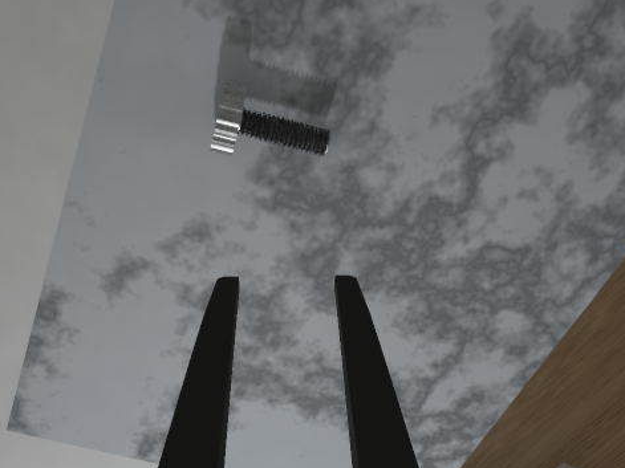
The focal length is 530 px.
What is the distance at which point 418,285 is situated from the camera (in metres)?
0.359

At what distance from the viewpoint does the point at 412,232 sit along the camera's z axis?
34.0cm

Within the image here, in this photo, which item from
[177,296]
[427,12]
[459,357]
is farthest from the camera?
[459,357]

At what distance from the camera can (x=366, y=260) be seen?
0.346m

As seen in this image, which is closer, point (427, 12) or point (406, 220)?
point (427, 12)

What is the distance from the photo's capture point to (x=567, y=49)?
296mm

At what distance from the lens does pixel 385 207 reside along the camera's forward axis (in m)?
0.330

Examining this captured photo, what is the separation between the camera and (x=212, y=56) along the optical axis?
279mm

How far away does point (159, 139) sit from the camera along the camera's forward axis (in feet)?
0.973

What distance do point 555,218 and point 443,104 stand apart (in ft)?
0.367

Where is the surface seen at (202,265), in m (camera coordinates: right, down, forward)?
(-0.071, 0.021, 0.336)

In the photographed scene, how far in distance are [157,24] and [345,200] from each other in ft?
0.475

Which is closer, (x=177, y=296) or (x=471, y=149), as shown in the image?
(x=471, y=149)

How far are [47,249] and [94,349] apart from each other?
8.0cm

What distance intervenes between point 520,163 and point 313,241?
0.136 m

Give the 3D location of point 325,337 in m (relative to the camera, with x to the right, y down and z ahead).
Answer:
(0.009, 0.073, 0.372)

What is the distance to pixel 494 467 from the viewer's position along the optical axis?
184.5 cm
